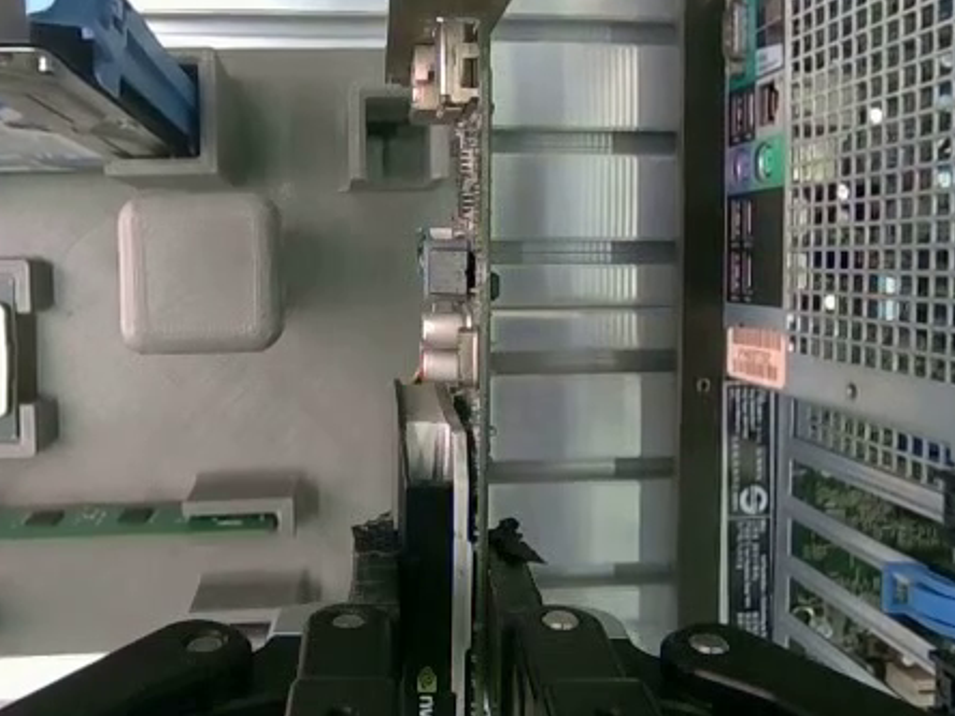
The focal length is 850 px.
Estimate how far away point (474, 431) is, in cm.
14.3
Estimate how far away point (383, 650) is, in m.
0.099
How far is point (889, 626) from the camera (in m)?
0.216
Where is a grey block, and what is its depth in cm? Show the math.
Location: (198, 254)
Edge pixels: (121, 273), (278, 273)
Apparent size = 278 - 121 = 157 px
Physical size: about 2.8 cm
Distance from the camera = focal length * physical size / apparent size = 850 * 2.8 / 157 = 15.2 cm
